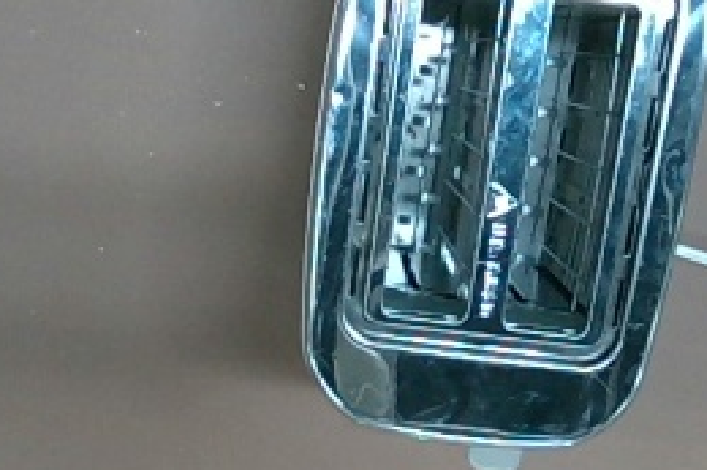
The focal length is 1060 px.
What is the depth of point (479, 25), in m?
0.46
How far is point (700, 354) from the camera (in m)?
0.64
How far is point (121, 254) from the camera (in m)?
0.62
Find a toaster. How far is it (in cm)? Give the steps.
Position in the image: (512, 210)
Edges: (319, 114), (689, 176)
Size in pixels = sqrt((689 - 319)^2 + (176 - 114)^2) = 375 px
Actual size ≈ 15.5 cm
Depth = focal length * actual size / size in pixels = 1060 * 15.5 / 375 = 43.8 cm
